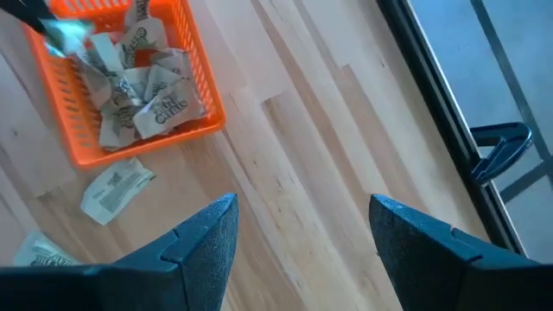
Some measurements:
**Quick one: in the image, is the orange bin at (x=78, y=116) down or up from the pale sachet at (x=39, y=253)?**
up

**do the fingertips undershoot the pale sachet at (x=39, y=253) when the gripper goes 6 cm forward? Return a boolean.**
true

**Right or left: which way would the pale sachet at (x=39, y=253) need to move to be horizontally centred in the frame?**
right

